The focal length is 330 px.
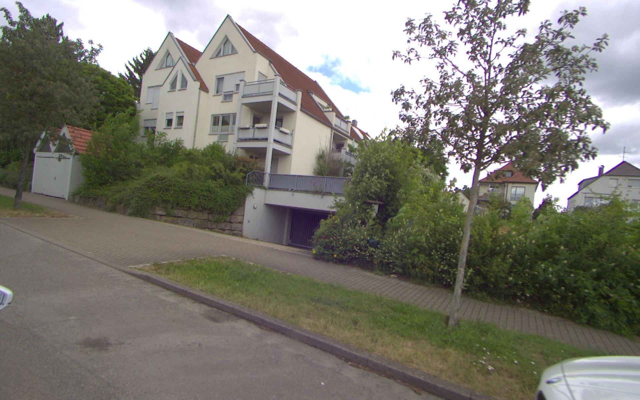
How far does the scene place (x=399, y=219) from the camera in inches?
336

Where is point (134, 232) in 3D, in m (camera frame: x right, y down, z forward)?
(-5.80, 0.69, 10.21)

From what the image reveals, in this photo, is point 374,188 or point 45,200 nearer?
point 374,188

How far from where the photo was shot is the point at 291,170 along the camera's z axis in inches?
838

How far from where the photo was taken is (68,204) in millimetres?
15615

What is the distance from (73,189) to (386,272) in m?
17.4

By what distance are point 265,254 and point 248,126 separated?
1342cm

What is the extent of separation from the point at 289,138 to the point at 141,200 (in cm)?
972

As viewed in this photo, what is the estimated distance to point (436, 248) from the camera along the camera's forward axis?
286 inches

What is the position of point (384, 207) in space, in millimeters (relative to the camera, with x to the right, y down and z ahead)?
(2024, -38, 10505)

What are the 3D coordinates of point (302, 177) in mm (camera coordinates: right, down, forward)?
(-1032, -1666, 18186)

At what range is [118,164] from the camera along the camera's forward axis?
53.0ft

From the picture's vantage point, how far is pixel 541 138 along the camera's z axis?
3.61m

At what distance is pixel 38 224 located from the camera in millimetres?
9562

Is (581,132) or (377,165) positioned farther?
(377,165)

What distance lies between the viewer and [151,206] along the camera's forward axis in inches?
566

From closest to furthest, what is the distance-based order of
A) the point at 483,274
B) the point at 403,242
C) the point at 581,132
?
the point at 581,132 → the point at 483,274 → the point at 403,242

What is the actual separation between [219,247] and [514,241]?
283 inches

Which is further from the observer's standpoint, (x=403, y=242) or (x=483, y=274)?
(x=403, y=242)

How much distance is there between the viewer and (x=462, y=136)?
4.37m

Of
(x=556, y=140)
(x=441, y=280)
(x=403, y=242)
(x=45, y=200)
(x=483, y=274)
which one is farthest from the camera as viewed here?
(x=45, y=200)

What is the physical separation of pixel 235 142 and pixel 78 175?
8.47 meters

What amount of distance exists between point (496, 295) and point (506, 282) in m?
0.35
